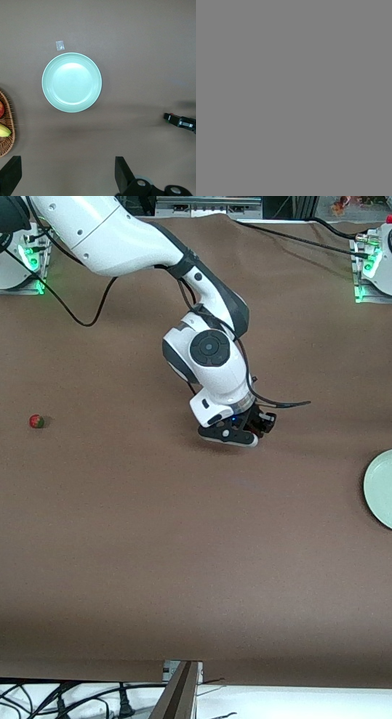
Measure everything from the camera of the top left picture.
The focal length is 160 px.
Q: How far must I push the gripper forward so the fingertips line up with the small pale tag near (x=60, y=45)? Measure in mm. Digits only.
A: 382
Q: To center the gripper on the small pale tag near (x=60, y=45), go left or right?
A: left
